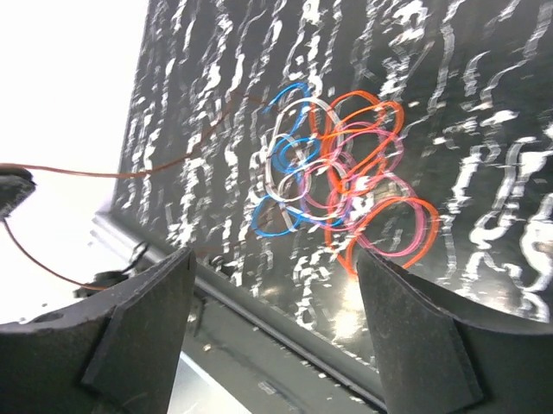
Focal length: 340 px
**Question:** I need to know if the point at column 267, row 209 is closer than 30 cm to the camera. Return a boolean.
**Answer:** false

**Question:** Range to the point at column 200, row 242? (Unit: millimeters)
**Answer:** 550 mm

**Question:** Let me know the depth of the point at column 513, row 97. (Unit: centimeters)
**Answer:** 30.0 cm

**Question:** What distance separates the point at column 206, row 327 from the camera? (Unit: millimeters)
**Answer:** 535 mm

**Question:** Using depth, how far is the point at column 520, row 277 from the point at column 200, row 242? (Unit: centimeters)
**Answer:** 42.6 cm

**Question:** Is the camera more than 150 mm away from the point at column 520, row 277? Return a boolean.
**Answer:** true

